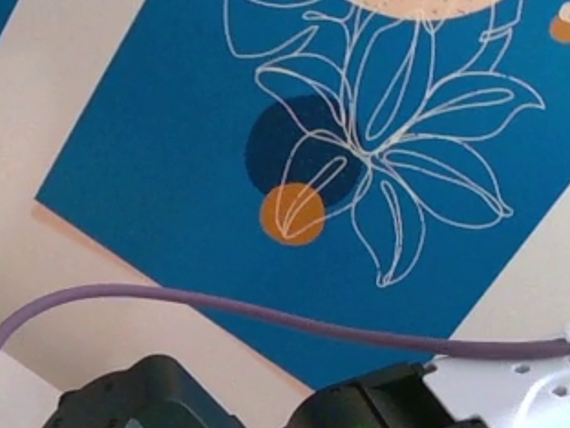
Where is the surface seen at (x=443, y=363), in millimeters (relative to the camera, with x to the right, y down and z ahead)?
(70, 67, 327)

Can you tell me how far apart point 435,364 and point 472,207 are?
1.260 ft

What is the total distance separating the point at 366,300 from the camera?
0.703 meters

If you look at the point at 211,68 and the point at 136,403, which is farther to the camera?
the point at 211,68

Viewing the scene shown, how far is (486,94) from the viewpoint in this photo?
68.1 centimetres

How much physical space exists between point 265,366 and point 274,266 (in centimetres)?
10.3

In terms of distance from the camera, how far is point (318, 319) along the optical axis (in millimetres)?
707

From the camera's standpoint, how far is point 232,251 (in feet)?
2.323

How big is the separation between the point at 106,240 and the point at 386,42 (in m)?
0.324

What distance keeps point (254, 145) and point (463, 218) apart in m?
0.204

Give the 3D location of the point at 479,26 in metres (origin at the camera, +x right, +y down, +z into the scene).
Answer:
(0.167, -0.161, 0.677)

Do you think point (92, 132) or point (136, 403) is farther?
point (92, 132)

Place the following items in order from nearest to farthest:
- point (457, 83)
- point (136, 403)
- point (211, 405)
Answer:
point (136, 403) → point (211, 405) → point (457, 83)

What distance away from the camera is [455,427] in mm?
280

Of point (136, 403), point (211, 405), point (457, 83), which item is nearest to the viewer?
point (136, 403)

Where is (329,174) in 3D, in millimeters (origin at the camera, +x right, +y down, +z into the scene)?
(40, -35, 696)

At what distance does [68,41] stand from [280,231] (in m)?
0.278

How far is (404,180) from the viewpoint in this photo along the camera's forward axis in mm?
692

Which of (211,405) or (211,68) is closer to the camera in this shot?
(211,405)

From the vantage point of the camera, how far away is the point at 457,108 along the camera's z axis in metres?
0.684

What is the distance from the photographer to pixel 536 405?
0.946ft

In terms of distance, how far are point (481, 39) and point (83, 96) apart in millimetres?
371

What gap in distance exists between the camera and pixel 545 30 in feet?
2.210
